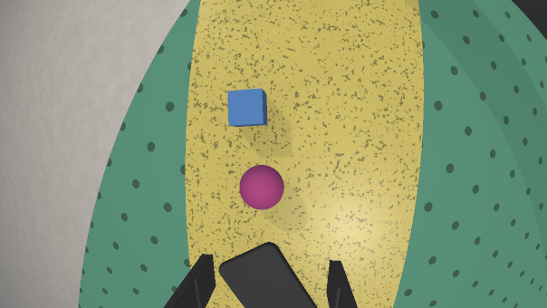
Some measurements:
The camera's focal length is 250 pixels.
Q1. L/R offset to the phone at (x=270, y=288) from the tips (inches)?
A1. left: 0.4

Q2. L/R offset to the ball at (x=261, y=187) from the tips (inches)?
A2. left: 0.5

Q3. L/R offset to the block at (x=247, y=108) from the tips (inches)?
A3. left: 1.0

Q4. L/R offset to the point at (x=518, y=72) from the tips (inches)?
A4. right: 12.0

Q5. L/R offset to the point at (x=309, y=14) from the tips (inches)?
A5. right: 1.1

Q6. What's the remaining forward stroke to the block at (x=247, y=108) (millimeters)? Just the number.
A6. 89

